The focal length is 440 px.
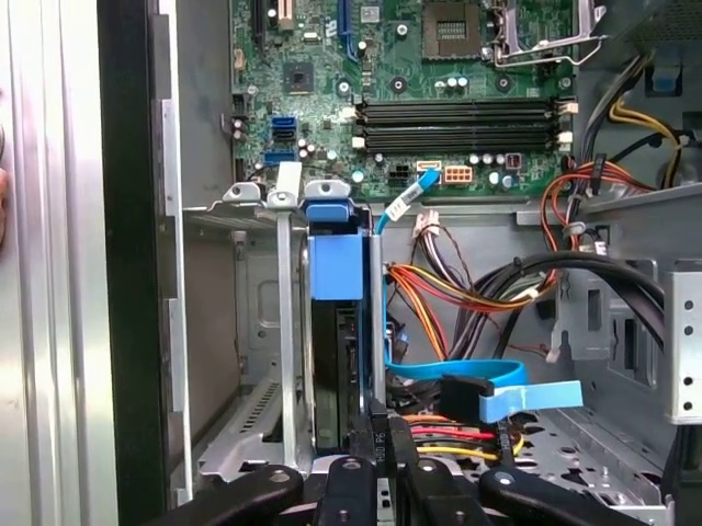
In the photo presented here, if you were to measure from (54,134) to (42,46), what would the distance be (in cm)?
6.8

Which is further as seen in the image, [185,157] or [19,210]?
[19,210]

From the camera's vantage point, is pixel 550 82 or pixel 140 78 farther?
pixel 550 82

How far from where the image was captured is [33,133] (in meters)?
0.34

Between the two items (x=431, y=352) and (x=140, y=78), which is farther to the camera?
(x=431, y=352)

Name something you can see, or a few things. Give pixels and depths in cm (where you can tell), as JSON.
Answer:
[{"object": "disk", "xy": [333, 363], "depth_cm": 18.2}, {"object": "thin blue data cable", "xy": [505, 395]}]

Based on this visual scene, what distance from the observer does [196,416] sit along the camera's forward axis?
0.22 metres

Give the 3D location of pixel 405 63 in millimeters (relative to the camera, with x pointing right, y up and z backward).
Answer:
(39, 148, -311)

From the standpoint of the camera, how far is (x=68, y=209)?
1.110ft

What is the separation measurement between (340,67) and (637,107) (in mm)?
222

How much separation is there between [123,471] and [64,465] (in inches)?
9.70

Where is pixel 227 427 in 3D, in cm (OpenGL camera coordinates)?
(-6.6, -8.5, -23.0)

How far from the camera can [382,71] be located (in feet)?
1.02

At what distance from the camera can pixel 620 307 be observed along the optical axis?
319 mm

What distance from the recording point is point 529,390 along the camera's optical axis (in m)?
0.13

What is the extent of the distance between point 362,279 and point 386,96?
188mm

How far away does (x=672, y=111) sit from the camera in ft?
1.04

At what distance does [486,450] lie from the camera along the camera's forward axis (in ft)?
0.54
